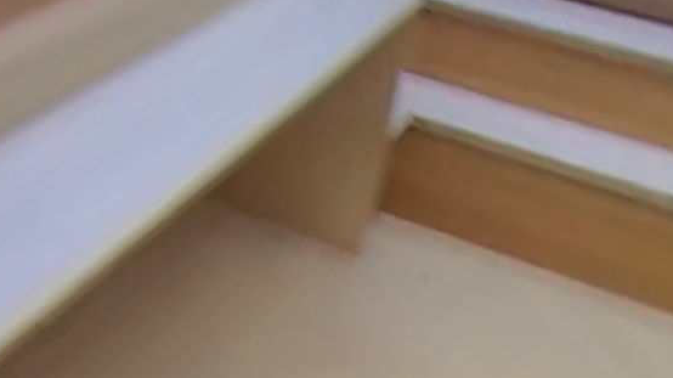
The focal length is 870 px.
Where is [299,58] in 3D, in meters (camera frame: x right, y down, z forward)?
(-0.079, -0.262, 1.798)

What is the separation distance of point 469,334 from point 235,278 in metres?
0.619

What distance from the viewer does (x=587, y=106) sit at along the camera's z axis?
225.8 cm

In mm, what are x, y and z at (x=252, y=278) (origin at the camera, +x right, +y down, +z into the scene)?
(-203, 215, 2056)

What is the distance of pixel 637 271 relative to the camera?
8.132ft

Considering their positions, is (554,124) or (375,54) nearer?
(375,54)

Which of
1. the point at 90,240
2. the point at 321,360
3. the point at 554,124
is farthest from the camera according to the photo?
the point at 554,124

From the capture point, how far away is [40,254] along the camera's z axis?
4.243ft

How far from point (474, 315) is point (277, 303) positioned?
0.545m

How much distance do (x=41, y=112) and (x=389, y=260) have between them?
1137 mm

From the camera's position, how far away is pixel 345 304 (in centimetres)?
212.6

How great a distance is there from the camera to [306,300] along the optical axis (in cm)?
207.0

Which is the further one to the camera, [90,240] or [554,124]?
[554,124]

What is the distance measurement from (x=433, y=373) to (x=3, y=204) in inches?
47.16

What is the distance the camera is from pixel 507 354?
88.46 inches

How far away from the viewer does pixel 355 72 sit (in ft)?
6.868

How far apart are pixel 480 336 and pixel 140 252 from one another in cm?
90.1

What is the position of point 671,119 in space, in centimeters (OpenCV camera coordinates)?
(81.0, -16.2, 225.4)

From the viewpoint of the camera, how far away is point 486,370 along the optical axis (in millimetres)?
2180

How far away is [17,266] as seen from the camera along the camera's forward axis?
1.259 m

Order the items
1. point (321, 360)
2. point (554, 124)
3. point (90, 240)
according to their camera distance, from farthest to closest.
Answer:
point (554, 124), point (321, 360), point (90, 240)

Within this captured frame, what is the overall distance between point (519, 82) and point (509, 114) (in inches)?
4.26
